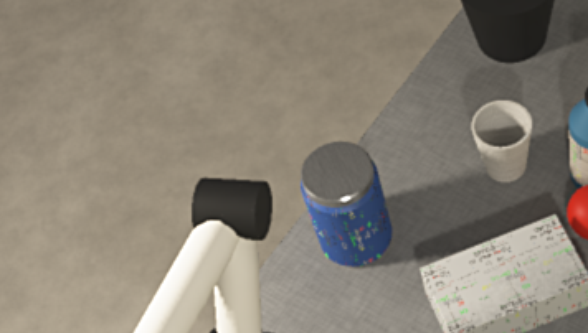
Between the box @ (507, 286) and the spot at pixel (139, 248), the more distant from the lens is the spot at pixel (139, 248).
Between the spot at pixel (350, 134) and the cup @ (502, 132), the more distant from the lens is the spot at pixel (350, 134).
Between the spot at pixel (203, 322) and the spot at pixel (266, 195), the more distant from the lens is the spot at pixel (203, 322).
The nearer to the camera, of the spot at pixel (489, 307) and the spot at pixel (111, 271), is the spot at pixel (489, 307).
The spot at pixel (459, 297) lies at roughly 4.5 feet from the camera.
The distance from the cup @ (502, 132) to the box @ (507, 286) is 0.7 feet.
